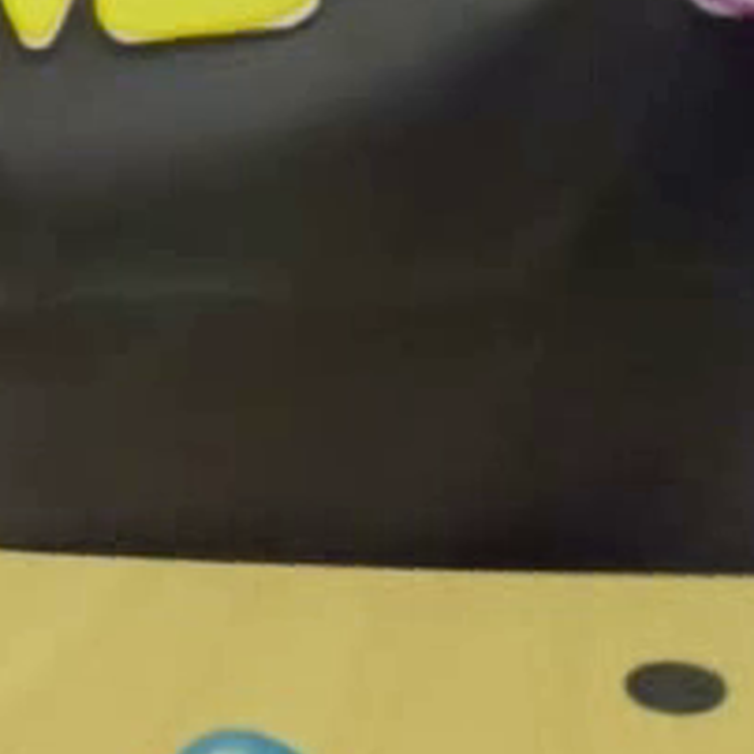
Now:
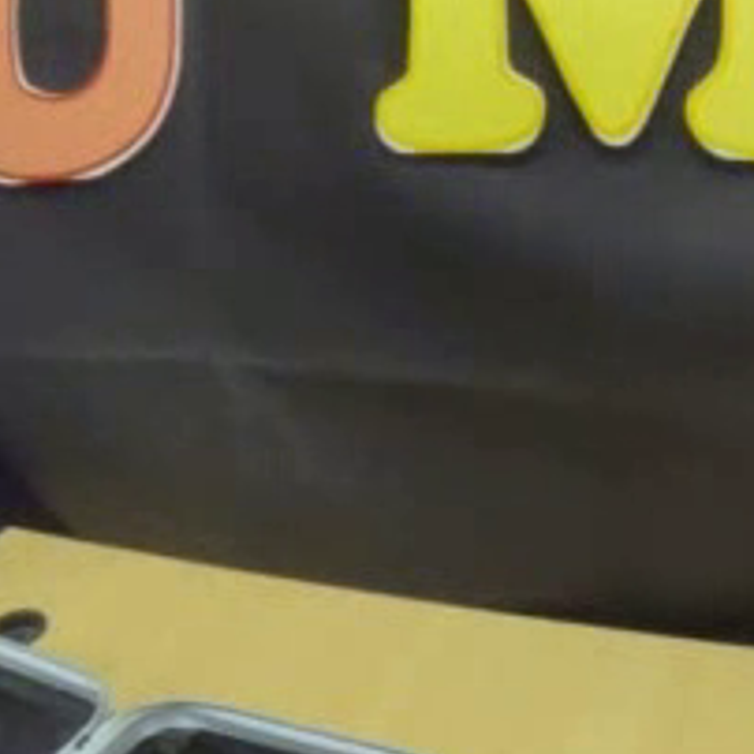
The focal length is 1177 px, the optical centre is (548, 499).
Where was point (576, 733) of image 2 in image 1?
[7, 655]
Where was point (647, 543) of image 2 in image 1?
[114, 453]
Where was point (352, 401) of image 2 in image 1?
out of view
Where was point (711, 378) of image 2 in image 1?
[146, 268]
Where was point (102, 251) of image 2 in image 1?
out of view
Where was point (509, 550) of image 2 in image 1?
out of view
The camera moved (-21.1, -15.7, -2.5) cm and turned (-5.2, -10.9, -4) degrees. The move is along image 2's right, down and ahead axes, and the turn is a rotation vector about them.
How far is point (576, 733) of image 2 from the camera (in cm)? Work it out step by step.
Match in image 1: (7, 655)
Lens distortion: too large to triangulate
Depth by eye ≈ 72.5 cm
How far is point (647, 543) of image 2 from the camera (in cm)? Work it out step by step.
Match in image 1: (114, 453)
Lens distortion: too large to triangulate
Depth by eye ≈ 82.5 cm
